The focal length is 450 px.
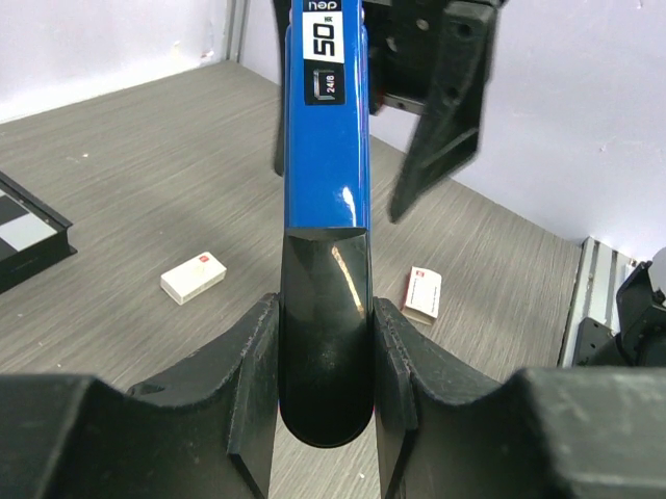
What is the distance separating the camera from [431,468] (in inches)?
2.41

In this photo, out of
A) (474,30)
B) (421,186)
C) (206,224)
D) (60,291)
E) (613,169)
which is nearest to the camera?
(474,30)

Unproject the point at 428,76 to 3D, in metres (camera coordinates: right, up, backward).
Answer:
(0.059, 0.108, -0.280)

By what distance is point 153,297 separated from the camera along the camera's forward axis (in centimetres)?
42.5

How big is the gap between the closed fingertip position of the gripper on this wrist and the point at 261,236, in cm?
38.5

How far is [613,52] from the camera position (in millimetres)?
587

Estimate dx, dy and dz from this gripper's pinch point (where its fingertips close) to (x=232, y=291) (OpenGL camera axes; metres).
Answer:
(-0.099, -0.024, -0.307)

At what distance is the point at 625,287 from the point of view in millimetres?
443

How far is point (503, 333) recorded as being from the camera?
51.6cm

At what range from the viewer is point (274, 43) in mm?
827

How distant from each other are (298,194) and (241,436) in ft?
0.250

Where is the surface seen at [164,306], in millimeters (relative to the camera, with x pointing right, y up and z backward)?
(-158, -53, -422)

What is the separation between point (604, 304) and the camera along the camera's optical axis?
1.982ft

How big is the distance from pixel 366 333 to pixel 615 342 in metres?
0.428

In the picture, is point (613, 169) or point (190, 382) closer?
point (190, 382)

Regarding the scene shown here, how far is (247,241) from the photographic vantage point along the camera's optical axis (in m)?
0.513

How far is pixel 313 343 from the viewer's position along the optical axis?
0.125 metres

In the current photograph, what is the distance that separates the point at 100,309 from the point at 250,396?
36.7 cm

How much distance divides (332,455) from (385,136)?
565mm

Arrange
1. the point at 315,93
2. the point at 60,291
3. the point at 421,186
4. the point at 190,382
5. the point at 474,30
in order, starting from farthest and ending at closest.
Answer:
1. the point at 60,291
2. the point at 421,186
3. the point at 474,30
4. the point at 315,93
5. the point at 190,382

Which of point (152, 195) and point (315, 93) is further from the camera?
point (152, 195)

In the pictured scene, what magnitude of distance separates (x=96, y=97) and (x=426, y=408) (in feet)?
2.366

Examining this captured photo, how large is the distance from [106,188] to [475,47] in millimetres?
441

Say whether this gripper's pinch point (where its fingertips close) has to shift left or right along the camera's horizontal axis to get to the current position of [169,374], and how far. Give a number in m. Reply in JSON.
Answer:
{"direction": "left", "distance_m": 0.027}

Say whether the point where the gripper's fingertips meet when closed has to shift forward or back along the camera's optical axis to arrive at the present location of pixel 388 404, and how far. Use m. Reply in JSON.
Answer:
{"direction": "back", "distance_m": 0.051}

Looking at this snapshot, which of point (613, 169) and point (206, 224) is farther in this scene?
point (613, 169)

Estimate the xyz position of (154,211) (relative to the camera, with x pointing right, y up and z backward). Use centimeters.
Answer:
(-20.2, 4.3, -50.7)
